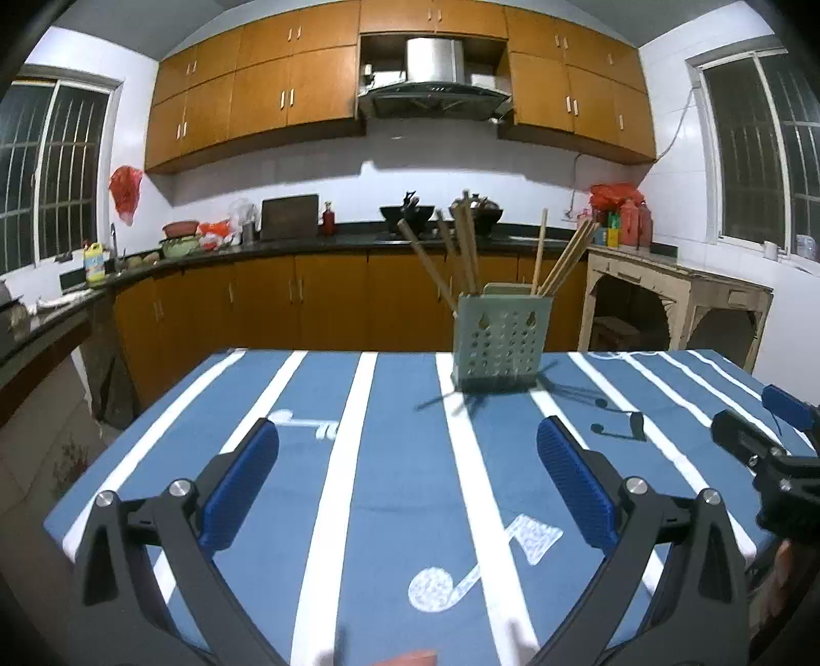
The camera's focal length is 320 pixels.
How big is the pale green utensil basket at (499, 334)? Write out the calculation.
True size ≈ 16.1 cm
Edge pixels: (499, 391), (505, 283)
Size in the image = √((505 − 499)² + (391 − 283)²) = 108 px
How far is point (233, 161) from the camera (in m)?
1.82
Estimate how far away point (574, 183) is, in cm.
187.5
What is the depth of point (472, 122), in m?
1.76
